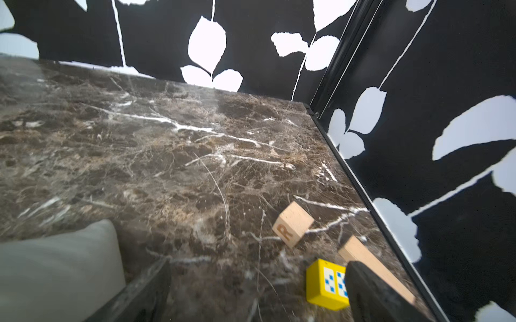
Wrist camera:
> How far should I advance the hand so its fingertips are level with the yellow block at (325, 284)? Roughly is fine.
0.04 metres
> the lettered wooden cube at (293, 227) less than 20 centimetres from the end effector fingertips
yes
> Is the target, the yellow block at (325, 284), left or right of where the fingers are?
right
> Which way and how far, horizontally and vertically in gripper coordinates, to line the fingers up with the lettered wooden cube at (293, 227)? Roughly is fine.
0.04 metres right and 0.05 metres down
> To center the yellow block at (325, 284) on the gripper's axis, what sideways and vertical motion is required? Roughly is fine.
0.06 metres right and 0.07 metres down
